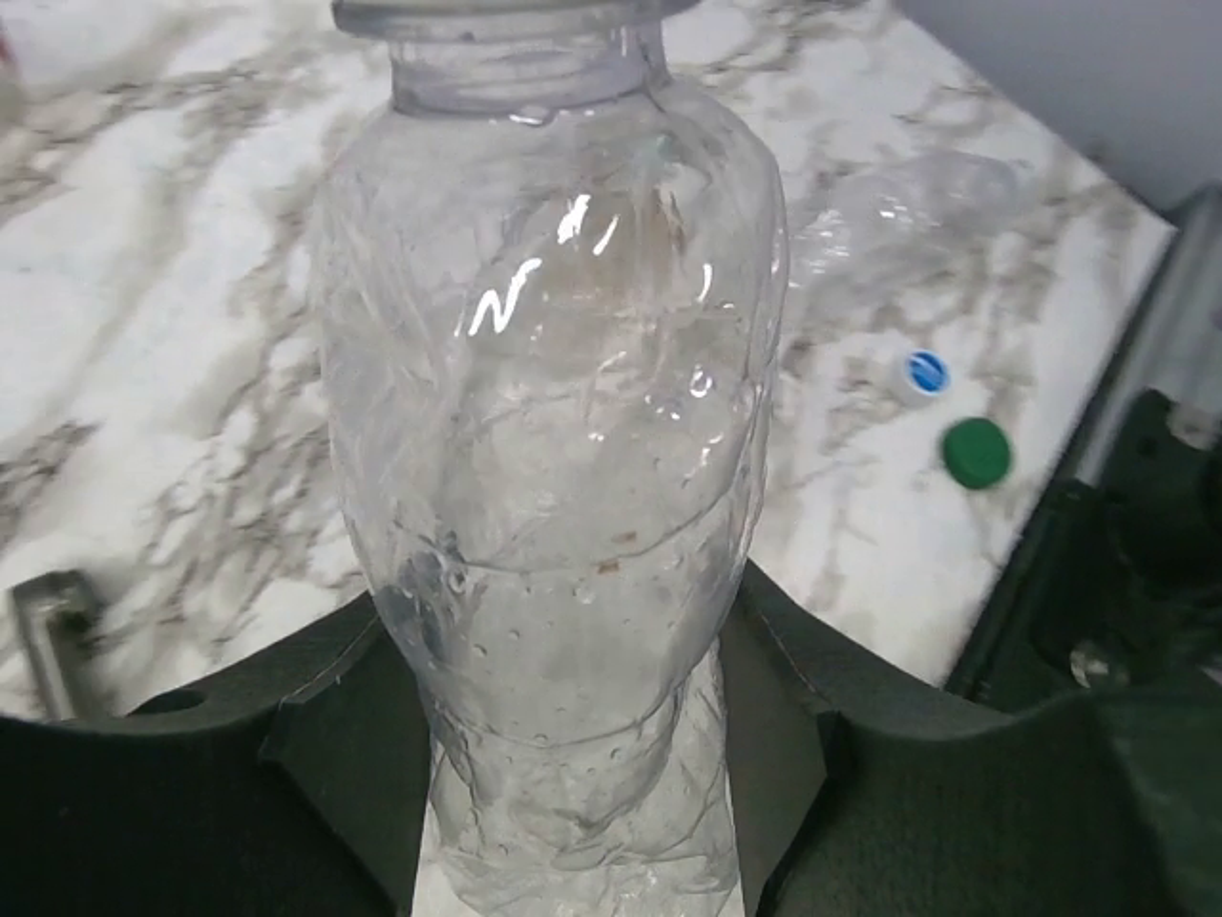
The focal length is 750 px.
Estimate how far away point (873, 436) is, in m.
0.41
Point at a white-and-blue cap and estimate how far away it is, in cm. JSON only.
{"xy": [923, 371], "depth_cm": 41.7}
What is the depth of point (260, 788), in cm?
6.5
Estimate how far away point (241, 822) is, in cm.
6.2
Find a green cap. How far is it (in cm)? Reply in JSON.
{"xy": [976, 451], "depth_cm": 41.5}
